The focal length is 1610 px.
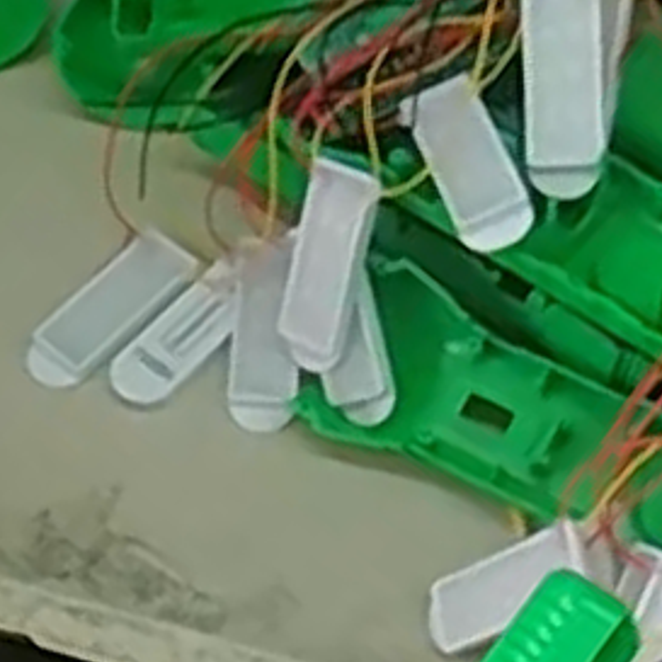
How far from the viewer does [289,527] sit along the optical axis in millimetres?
433

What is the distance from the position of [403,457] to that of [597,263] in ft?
0.236

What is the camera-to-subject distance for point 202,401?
0.454 m

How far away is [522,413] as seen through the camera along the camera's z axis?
0.441m

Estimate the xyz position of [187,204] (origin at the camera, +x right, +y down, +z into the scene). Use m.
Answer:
(-0.042, -0.037, 0.480)

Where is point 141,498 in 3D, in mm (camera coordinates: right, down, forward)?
(-52, 46, 442)

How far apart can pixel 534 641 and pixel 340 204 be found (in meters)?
0.195

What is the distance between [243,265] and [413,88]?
7.1 cm

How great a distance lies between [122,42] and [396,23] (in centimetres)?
8.9

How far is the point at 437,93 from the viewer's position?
0.434 m

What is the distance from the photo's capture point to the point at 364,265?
0.435 metres

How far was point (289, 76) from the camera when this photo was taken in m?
0.446

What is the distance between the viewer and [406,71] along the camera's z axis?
0.439 m

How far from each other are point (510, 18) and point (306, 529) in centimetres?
14.3

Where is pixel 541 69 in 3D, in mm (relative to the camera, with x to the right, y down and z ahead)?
(53, -65, 417)

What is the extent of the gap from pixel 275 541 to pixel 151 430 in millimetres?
50

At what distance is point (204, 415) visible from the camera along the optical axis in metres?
0.452

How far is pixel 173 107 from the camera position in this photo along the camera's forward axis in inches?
18.77
